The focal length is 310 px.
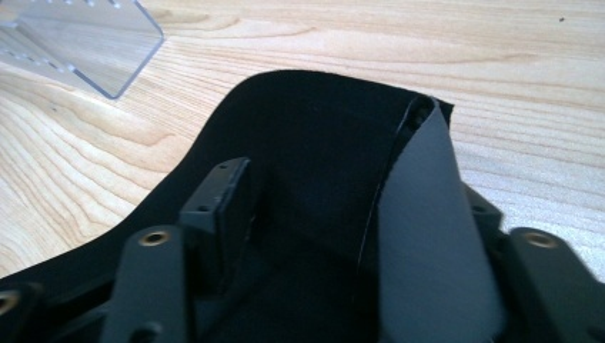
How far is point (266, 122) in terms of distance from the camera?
149 millimetres

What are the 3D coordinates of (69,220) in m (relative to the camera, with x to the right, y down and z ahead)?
(-0.140, 0.030, 0.185)

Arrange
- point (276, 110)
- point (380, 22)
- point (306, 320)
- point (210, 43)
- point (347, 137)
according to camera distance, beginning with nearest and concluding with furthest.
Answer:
point (306, 320)
point (347, 137)
point (276, 110)
point (380, 22)
point (210, 43)

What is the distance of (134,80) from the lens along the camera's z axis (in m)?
0.23

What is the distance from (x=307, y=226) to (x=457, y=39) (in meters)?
0.12

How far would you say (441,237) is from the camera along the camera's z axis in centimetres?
6.9

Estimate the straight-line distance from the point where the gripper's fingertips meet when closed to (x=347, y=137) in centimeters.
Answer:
2.1

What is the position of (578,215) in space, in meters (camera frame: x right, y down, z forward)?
(0.093, 0.015, 0.104)

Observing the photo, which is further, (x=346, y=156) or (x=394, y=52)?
(x=394, y=52)

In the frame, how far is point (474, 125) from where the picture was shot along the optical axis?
0.13 m

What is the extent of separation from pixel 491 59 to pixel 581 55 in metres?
0.03

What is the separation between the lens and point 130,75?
0.757 feet

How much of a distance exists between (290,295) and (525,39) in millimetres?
150

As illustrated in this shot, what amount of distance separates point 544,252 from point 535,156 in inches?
2.71

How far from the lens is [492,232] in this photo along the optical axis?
7.6 cm

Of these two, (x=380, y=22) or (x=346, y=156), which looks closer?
(x=346, y=156)

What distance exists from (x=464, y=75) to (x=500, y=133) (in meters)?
0.03

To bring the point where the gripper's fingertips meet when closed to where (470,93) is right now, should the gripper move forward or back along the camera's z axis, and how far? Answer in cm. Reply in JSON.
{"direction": "forward", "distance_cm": 2.4}

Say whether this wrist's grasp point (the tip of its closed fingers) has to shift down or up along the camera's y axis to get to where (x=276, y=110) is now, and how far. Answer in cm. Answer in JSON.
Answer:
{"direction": "up", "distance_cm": 3.5}

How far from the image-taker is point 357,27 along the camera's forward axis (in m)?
0.18

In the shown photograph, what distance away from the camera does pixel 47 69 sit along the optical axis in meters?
0.24

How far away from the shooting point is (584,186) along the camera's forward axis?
10.6cm

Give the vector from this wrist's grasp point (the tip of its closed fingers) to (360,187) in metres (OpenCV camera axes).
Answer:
(0.010, -0.001, -0.010)

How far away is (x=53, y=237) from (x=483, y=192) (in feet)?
0.75

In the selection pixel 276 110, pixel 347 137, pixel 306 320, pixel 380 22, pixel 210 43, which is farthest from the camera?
pixel 210 43

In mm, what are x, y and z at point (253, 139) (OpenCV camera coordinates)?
(-23, -15, 149)

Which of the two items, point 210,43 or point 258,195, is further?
point 210,43
